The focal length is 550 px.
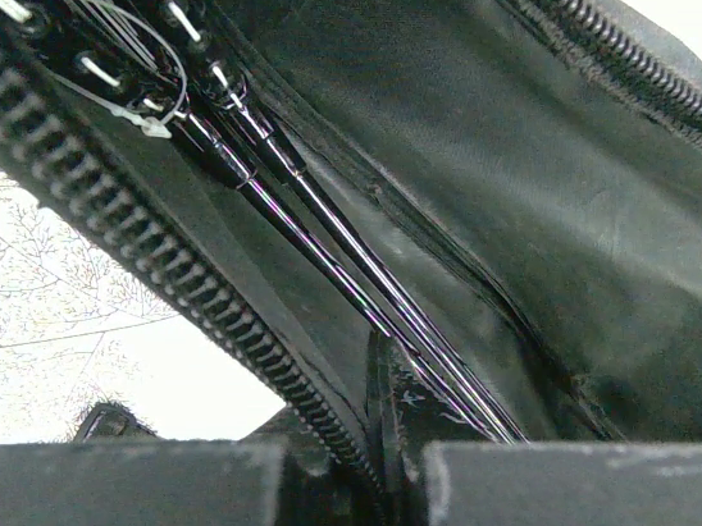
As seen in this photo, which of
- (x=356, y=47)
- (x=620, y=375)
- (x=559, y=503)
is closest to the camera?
(x=559, y=503)

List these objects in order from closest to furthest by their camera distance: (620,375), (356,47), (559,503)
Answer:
(559,503) < (356,47) < (620,375)

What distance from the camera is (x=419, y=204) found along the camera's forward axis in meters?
0.231

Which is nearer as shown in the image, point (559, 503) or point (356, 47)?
point (559, 503)

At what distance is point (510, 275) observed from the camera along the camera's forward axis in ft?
0.804

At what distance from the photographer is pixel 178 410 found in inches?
9.09

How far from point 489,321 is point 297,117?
0.126m

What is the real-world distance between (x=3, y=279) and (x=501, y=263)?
19.8 centimetres

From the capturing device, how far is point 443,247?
9.43 inches

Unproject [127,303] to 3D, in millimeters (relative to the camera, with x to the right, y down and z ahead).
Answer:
(-88, 16, 222)

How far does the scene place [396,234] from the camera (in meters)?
0.234

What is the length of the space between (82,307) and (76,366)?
23 mm

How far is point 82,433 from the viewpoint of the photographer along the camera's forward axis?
219 millimetres

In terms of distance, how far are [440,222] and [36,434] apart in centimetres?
18.1

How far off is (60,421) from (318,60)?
17.0cm

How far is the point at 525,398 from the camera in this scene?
26.1 centimetres

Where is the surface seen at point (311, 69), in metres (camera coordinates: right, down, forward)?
(-0.014, -0.072, 0.207)

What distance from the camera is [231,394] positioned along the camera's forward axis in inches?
9.32

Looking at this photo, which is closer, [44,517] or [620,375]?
[44,517]

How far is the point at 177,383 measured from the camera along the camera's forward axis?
0.230 meters

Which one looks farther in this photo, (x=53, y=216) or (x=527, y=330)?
(x=527, y=330)

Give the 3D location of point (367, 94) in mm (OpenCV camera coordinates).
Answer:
(6, -65, 213)

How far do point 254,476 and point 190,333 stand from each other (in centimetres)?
20.4
